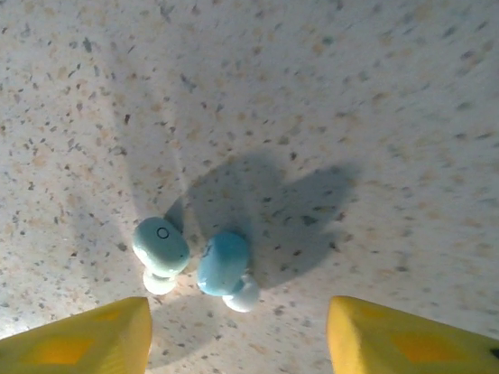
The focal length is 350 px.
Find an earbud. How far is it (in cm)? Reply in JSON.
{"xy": [158, 243], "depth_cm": 11.5}
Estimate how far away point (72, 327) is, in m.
0.073
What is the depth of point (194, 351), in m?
0.134
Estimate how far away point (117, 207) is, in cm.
13.2
